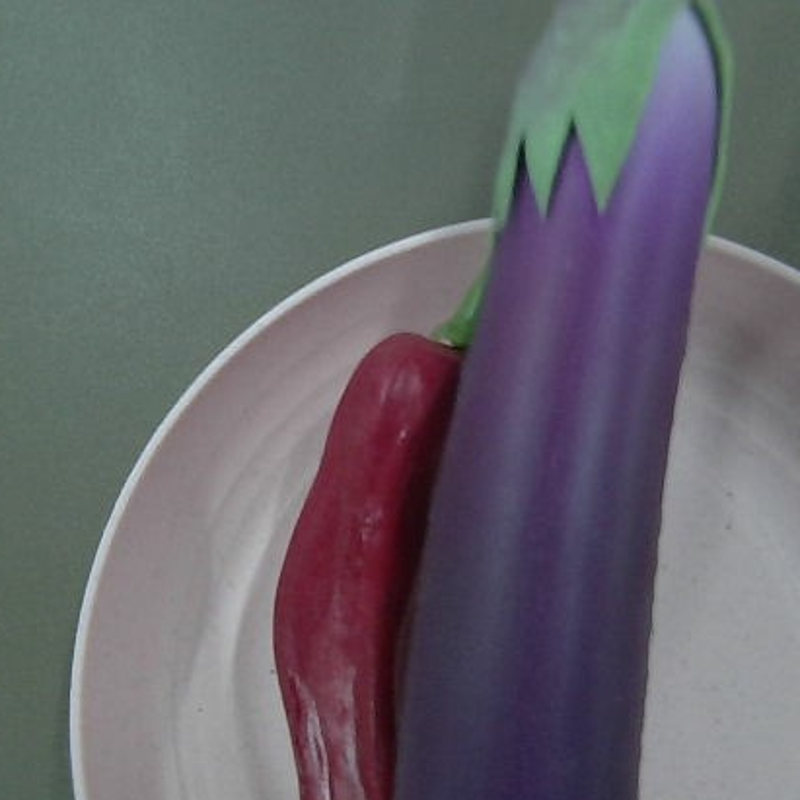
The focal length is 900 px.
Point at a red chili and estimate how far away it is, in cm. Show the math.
Position in the image: (349, 569)
Edge pixels: (275, 624), (398, 639)
Size in pixels = sqrt((398 - 275)**2 + (639 - 624)**2) = 124 px
Physical size ~ 2.6 cm
Depth = focal length * physical size / size in pixels = 900 * 2.6 / 124 = 18.9 cm
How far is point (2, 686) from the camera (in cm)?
23.8
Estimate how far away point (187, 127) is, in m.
0.255
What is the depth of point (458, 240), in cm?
20.1
